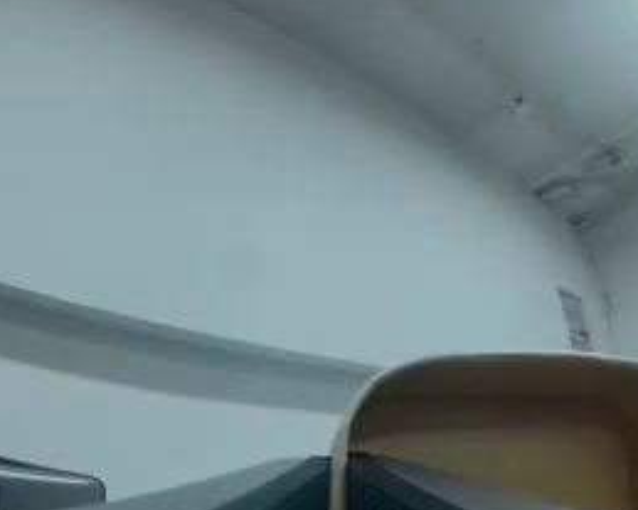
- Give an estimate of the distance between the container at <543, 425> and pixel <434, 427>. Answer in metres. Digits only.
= 0.048
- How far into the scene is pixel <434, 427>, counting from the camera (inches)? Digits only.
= 5.1
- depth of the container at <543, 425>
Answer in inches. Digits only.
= 5.1
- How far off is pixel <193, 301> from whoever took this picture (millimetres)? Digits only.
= 1075
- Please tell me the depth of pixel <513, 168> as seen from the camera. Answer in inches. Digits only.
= 107.0
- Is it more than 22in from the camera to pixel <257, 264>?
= Yes
